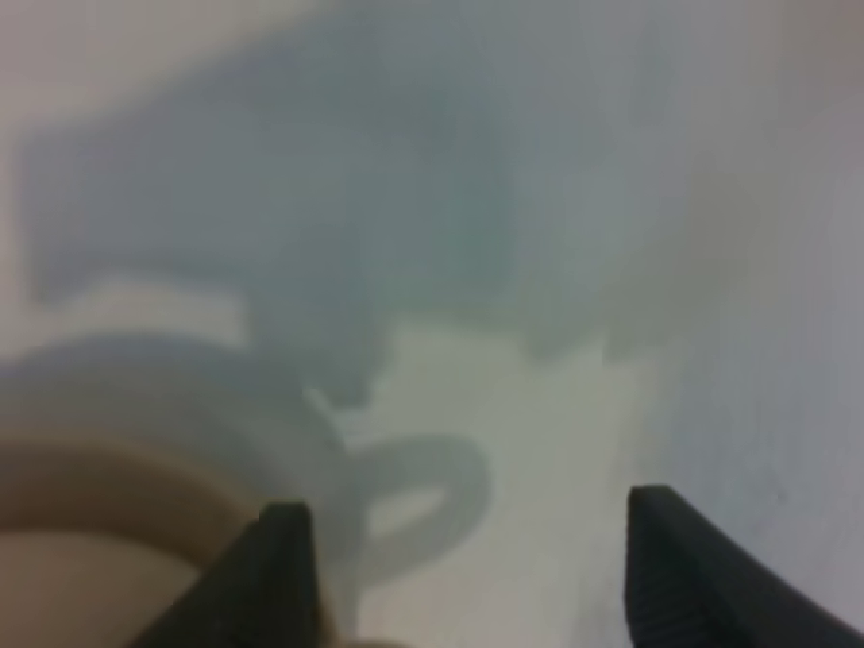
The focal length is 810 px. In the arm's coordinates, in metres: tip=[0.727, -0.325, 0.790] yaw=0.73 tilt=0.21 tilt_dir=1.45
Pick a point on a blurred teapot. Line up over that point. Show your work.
Blurred teapot: at (96, 540)
Going straight down, the gripper lands at: (417, 428)
Gap right in the image: about -0.062 m
Gap up in the image: about -0.020 m
Image right, in the arm's axes = (cos(yaw), sin(yaw)) = (cos(0.73), sin(0.73)) = (0.745, 0.667)
Image up, in the arm's axes = (-sin(yaw), cos(yaw)) = (-0.667, 0.745)
Move = gap right * image right + gap up * image up = -0.062 * (0.745, 0.667) + (-0.020) * (-0.667, 0.745) = (-0.033, -0.056) m
Target = tip + move = (0.727, -0.325) + (-0.033, -0.056) = (0.694, -0.381) m
Length of the move = sqrt((-0.033)^2 + (-0.056)^2) = 0.065 m
Lined up to begin with (within 0.02 m)? 0.065 >= 0.02, so no
